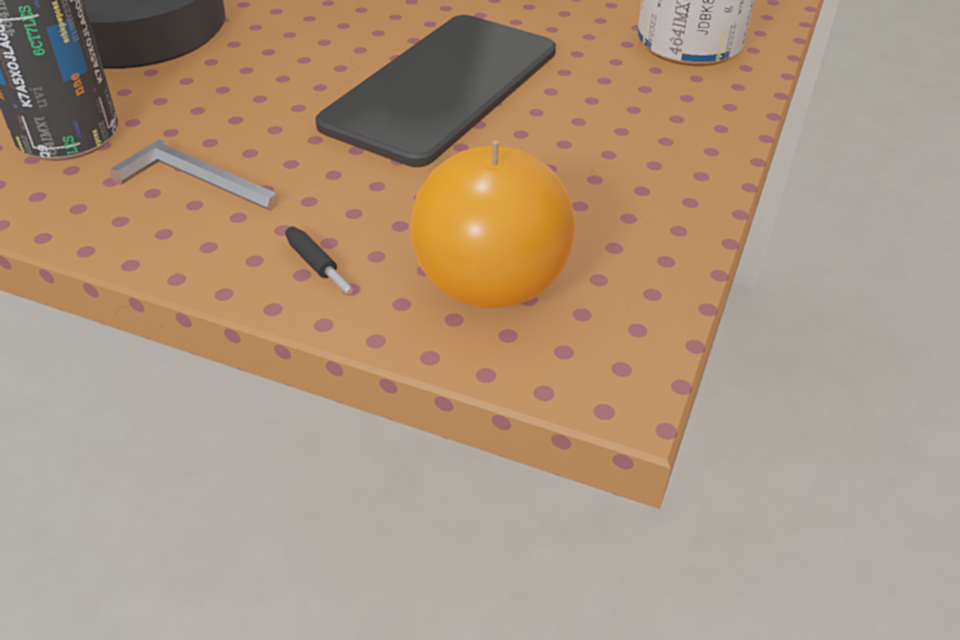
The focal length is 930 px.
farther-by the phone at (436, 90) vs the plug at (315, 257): 4.3 in.
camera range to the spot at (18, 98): 17.8 in.
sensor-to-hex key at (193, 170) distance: 18.4 in.
